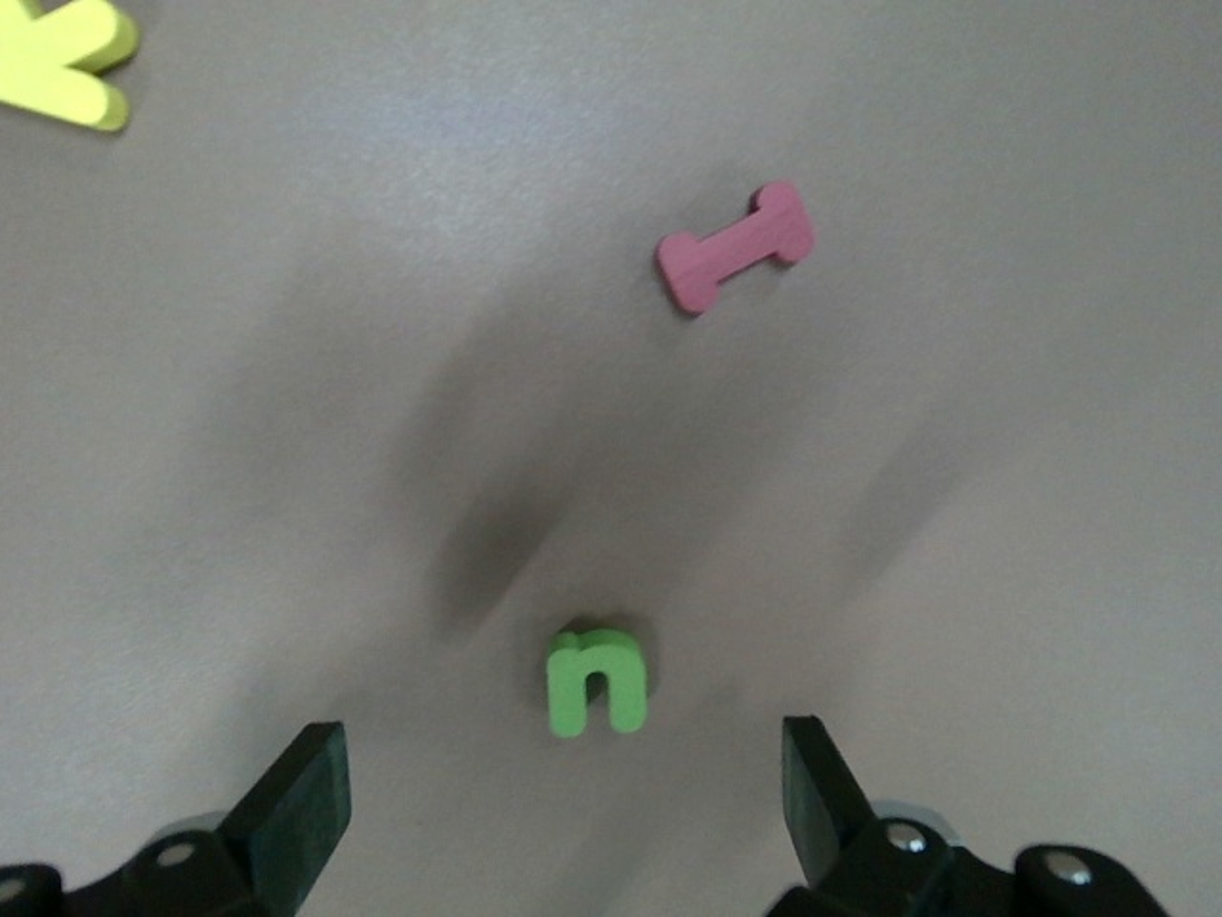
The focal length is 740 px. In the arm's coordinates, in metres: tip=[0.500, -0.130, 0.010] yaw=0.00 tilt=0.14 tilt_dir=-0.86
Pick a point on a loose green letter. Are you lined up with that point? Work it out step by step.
Loose green letter: at (627, 671)
Where the gripper would land: (564, 703)
Gap right in the picture ≈ 0.015 m
Gap up in the picture ≈ 0.007 m
Picture right, in the arm's axes = (cos(yaw), sin(yaw)) = (cos(0.00), sin(0.00)) = (1.000, 0.000)
Picture up, in the arm's axes = (-sin(yaw), cos(yaw)) = (0.000, 1.000)
Move = gap right × picture right + gap up × picture up = 0.015 × (1.000, 0.000) + 0.007 × (0.000, 1.000) = (0.015, 0.007) m
Target = tip + move = (0.500, -0.130) + (0.015, 0.007) = (0.515, -0.123) m
Length of the move = √(0.015² + 0.007²) = 0.017 m
Lined up (within 0.02 m)? 0.017 < 0.02, so yes
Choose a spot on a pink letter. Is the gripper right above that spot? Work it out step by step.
Pink letter: at (736, 247)
Where the gripper would land: (564, 703)
Gap right in the picture ≈ 0.038 m
Gap up in the picture ≈ 0.103 m
Picture right, in the arm's axes = (cos(yaw), sin(yaw)) = (cos(0.00), sin(0.00)) = (1.000, 0.000)
Picture up, in the arm's axes = (-sin(yaw), cos(yaw)) = (0.000, 1.000)
Move = gap right × picture right + gap up × picture up = 0.038 × (1.000, 0.000) + 0.103 × (0.000, 1.000) = (0.038, 0.103) m
Target = tip + move = (0.500, -0.130) + (0.038, 0.103) = (0.538, -0.027) m
Length of the move = √(0.038² + 0.103²) = 0.110 m
Lined up (within 0.02 m)? 0.110 ≥ 0.02, so no
